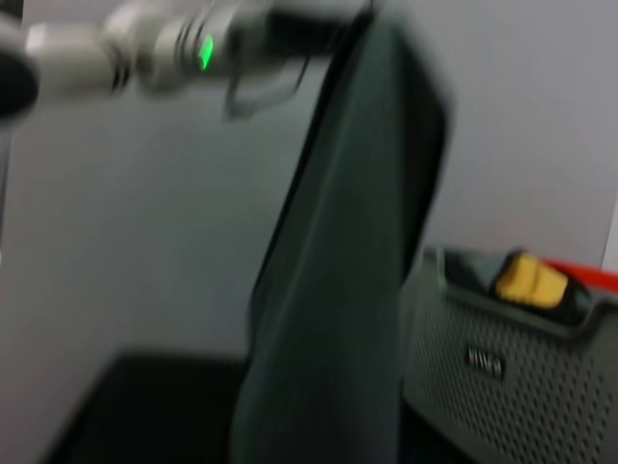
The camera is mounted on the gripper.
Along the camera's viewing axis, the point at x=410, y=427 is 62.7 centimetres out.
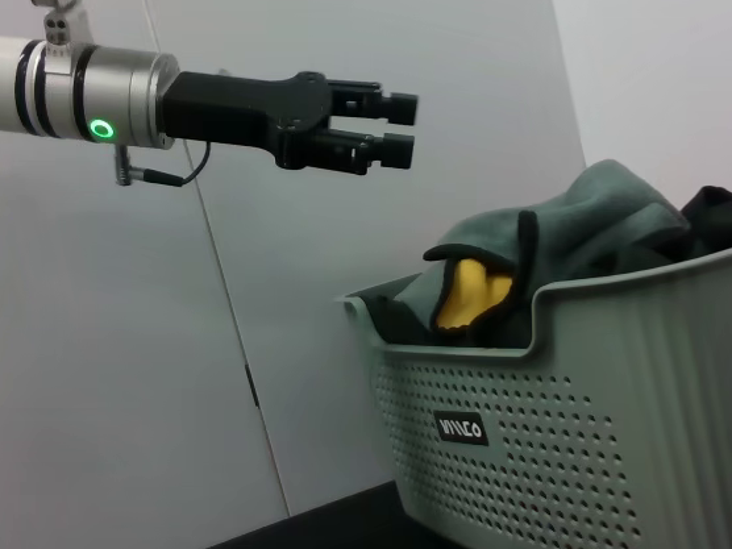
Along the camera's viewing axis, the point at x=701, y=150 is 69.7 centimetres out.
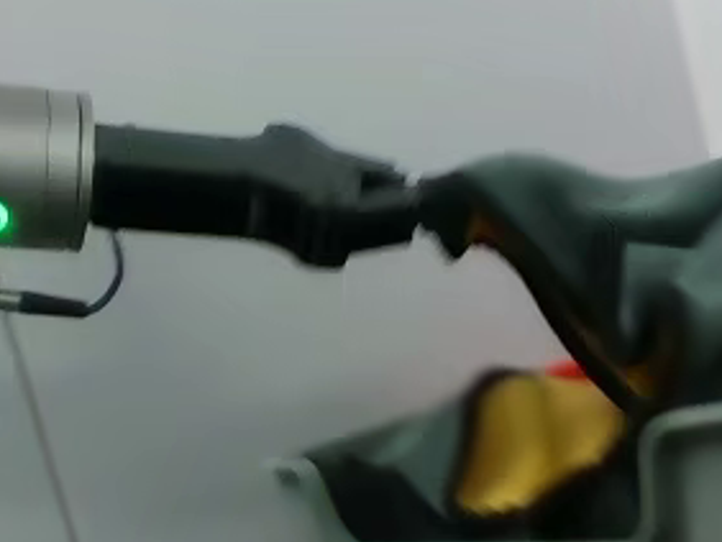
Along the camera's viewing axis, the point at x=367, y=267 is 80.0 centimetres out.
